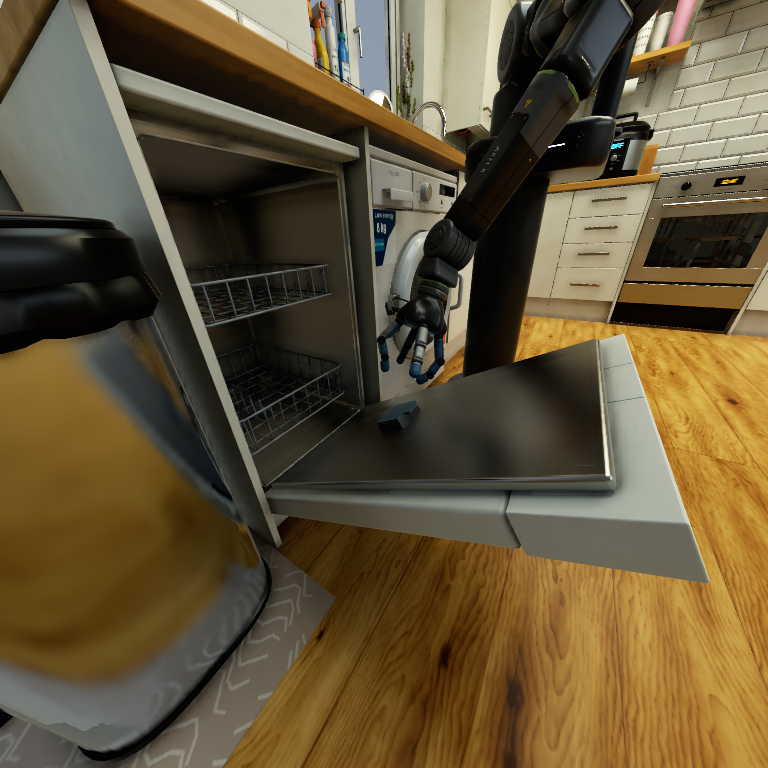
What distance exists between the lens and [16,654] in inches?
10.79

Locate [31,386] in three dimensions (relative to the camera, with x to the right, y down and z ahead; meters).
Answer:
(-0.304, 0.002, 0.238)

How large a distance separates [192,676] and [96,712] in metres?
0.122

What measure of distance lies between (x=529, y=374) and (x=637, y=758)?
0.558 metres

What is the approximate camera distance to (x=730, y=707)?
0.420 metres

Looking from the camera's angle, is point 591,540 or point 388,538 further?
point 388,538

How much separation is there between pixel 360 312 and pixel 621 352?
612mm

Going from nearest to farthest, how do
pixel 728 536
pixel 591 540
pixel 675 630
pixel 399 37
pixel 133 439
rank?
1. pixel 591 540
2. pixel 133 439
3. pixel 675 630
4. pixel 728 536
5. pixel 399 37

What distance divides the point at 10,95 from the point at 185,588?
0.775 metres

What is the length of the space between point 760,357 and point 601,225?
1137 millimetres

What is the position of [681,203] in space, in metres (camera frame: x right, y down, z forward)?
(1.711, -1.038, 1.586)

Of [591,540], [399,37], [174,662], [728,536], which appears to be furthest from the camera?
[399,37]

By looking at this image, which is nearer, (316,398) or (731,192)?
(316,398)

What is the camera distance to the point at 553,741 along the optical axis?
1.310ft

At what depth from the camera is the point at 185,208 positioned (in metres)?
0.842

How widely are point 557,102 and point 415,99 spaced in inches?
79.69

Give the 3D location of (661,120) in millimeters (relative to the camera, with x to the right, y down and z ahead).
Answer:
(1894, -1798, 1881)

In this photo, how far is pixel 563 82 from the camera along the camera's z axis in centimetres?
36.9

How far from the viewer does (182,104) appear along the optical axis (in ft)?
1.160

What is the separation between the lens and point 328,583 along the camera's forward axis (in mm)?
596

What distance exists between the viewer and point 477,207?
45.5 centimetres

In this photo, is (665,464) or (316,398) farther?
(316,398)

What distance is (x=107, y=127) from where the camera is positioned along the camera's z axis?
1.023 ft
